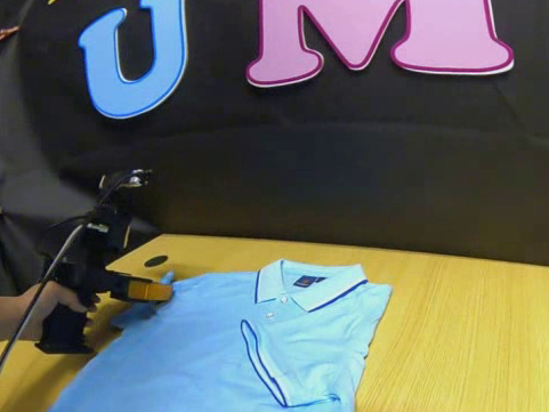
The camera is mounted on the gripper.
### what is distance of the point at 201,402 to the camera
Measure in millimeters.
311 millimeters

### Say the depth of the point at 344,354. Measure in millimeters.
349 millimeters

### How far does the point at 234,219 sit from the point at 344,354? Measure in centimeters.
43.6 centimeters

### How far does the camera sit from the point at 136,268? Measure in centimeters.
74.1 centimeters

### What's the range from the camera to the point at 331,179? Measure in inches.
22.4 inches

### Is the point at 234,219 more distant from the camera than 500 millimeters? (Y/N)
Y

